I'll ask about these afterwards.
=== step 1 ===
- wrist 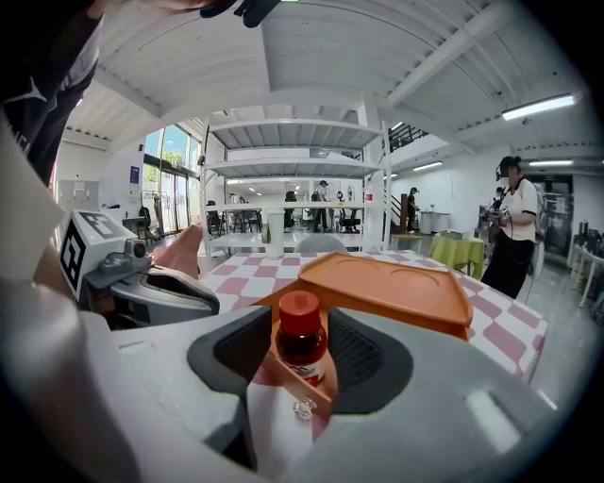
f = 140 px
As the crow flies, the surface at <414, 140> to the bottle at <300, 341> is 535 cm.
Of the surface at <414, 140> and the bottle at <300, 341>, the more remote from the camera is the surface at <414, 140>.
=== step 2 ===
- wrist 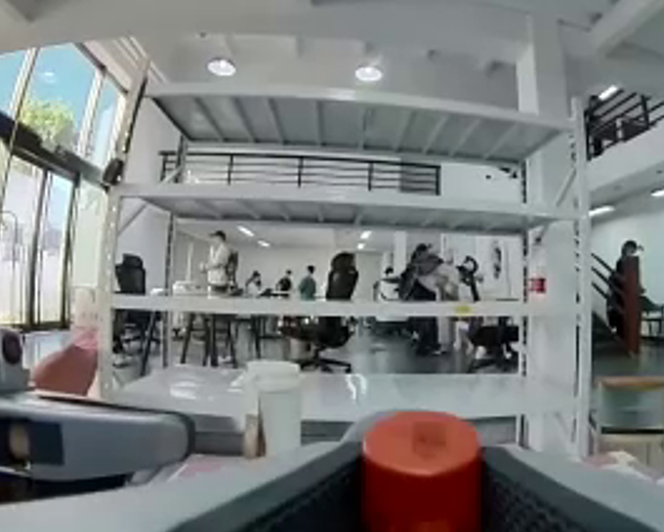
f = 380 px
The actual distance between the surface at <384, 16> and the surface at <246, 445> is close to 235 cm.
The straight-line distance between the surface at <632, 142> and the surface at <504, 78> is 328 cm.
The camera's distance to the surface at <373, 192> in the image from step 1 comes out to 166 cm.
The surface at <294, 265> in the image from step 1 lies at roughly 46 cm from the camera.
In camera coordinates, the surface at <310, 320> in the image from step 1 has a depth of 9 cm.
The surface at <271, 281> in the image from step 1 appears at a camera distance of 35 cm.
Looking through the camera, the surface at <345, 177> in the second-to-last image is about 191 cm away.
